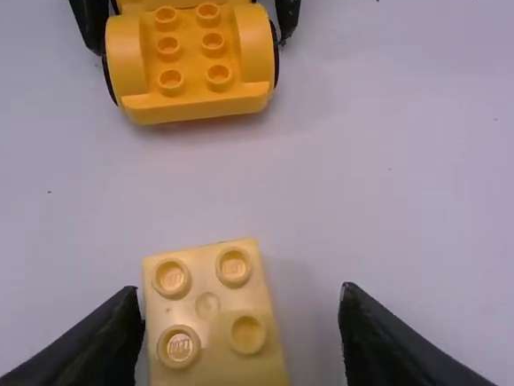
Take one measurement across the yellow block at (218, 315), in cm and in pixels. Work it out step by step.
True size ~ 3.1 cm
Opposite edges: (146, 322), (272, 311)
Size in the image = sqrt((272 - 146)**2 + (322 - 311)**2) = 126 px
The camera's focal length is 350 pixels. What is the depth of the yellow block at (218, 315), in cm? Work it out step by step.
Distance from the camera = focal length * true size / size in the image = 350 * 3.1 / 126 = 8.6 cm
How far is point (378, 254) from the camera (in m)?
0.11
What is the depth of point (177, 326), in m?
0.08
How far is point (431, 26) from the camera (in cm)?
16.3
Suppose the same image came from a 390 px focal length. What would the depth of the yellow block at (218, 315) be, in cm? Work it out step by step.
Distance from the camera = focal length * true size / size in the image = 390 * 3.1 / 126 = 9.6 cm
